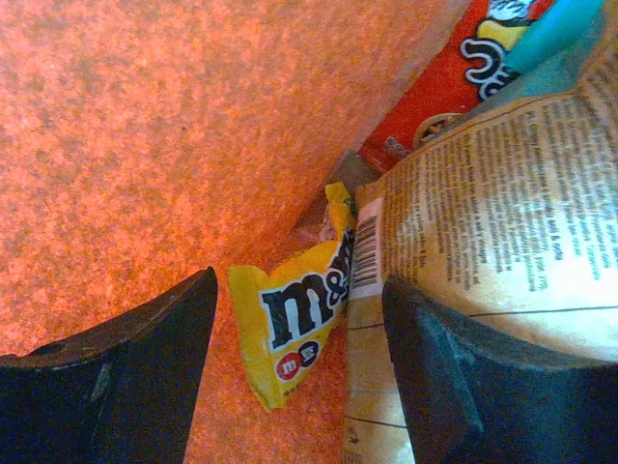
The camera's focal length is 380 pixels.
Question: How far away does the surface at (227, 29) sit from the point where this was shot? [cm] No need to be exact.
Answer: about 9 cm

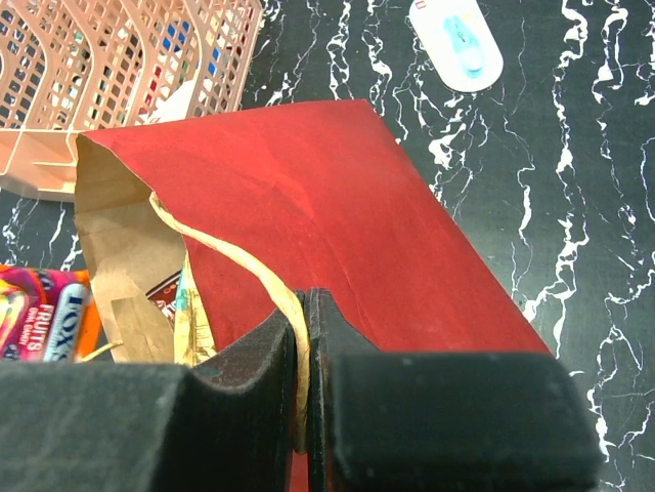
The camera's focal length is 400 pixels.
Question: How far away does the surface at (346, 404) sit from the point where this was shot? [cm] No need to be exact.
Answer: about 3 cm

